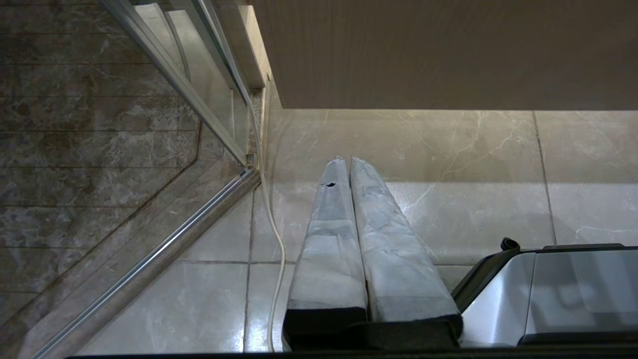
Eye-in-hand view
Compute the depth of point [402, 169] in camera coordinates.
0.582 m.
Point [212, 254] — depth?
0.556 m.
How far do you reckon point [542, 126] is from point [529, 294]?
0.382 m.
